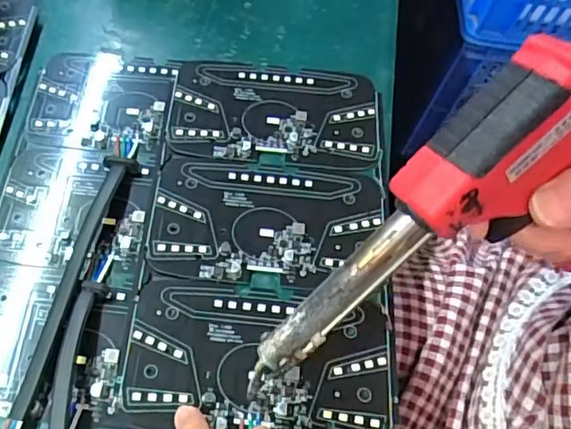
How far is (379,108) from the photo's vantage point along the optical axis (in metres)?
0.374

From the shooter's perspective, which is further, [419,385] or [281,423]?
[419,385]

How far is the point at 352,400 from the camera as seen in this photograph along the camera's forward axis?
0.914ft

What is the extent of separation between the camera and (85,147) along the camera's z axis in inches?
13.18

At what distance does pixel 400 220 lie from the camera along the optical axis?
23.4 centimetres

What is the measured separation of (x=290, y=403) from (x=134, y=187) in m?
0.150

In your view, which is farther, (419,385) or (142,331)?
(419,385)

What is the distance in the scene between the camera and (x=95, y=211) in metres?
0.313

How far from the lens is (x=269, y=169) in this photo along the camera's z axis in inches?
13.36

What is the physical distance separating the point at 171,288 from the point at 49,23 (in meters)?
0.219

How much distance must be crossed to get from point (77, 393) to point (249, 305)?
3.79 inches

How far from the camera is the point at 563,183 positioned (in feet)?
0.808

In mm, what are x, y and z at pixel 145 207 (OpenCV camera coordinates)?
(-81, -4, 315)

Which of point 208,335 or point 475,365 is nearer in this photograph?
point 208,335

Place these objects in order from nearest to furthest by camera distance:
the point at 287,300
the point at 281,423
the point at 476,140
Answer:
1. the point at 476,140
2. the point at 281,423
3. the point at 287,300

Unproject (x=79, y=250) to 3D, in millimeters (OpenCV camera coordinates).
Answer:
(-113, 20, 297)

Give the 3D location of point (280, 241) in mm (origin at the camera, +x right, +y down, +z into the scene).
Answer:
(-4, 15, 315)

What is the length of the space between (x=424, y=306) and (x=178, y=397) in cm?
20.2

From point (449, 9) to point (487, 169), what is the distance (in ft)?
3.144

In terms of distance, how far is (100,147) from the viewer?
33.4 centimetres

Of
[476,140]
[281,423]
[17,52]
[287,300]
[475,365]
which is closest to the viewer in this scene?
[476,140]

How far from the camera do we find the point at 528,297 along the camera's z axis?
15.73 inches

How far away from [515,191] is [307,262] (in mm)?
111
